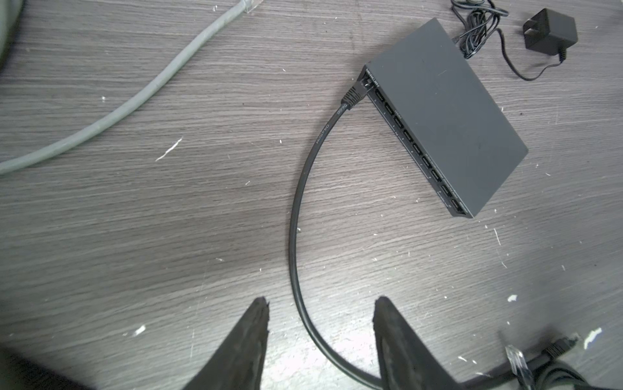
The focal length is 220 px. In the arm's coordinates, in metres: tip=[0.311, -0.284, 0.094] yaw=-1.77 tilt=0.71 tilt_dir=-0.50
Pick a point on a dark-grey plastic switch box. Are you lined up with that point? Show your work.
Dark-grey plastic switch box: pixel (429, 95)
Where the gripper would land if lowered vertically: (291, 278)
Error right in the image ≈ 0.120 m
Error up in the image ≈ 0.149 m
Image right, in the arm's axes = (cos(yaw), sin(yaw)) = (cos(-1.77), sin(-1.77)) = (-0.198, -0.980)
Image up, in the arm's axes = (-sin(yaw), cos(yaw)) = (0.980, -0.198)
Move = error right × image right + error up × image up = 0.120 × (-0.198, -0.980) + 0.149 × (0.980, -0.198) = (0.122, -0.147) m
Goal = tip + move = (0.311, -0.284) + (0.122, -0.147) = (0.433, -0.431) m
Distance to move = √(0.122² + (-0.147)²) = 0.191 m
Lined up (within 0.02 m)? 0.191 ≥ 0.02, so no
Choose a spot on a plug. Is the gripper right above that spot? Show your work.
Plug: pixel (550, 33)
Where the gripper would land if lowered vertically: (291, 278)
Error right in the image ≈ 0.302 m
Error up in the image ≈ 0.253 m
Image right, in the arm's axes = (cos(yaw), sin(yaw)) = (cos(-1.77), sin(-1.77)) = (-0.198, -0.980)
Image up, in the arm's axes = (-sin(yaw), cos(yaw)) = (0.980, -0.198)
Move = error right × image right + error up × image up = 0.302 × (-0.198, -0.980) + 0.253 × (0.980, -0.198) = (0.188, -0.346) m
Goal = tip + move = (0.311, -0.284) + (0.188, -0.346) = (0.499, -0.630) m
Distance to move = √(0.188² + (-0.346)²) = 0.394 m
Lined up (within 0.02 m)? 0.394 ≥ 0.02, so no
